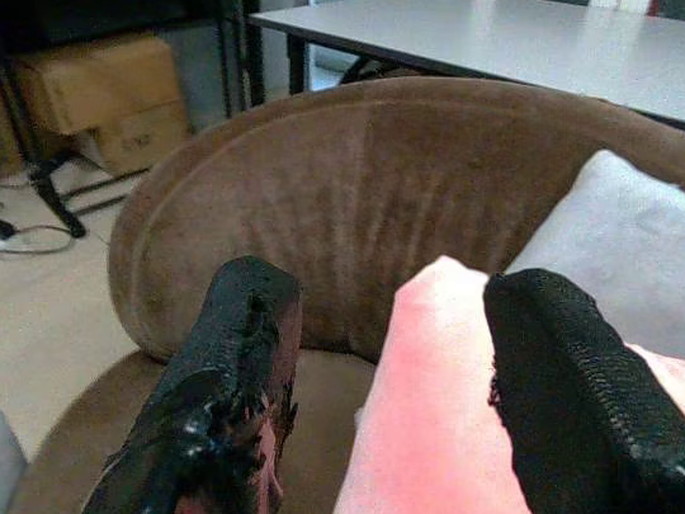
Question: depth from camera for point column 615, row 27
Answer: It's roughly 88.6cm from the lens.

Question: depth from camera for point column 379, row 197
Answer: It's roughly 60.3cm from the lens.

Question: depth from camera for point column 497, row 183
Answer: It's roughly 53.8cm from the lens.

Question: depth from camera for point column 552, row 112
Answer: It's roughly 53.5cm from the lens.

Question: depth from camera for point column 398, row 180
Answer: It's roughly 59.2cm from the lens.

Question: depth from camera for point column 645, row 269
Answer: It's roughly 35.7cm from the lens.

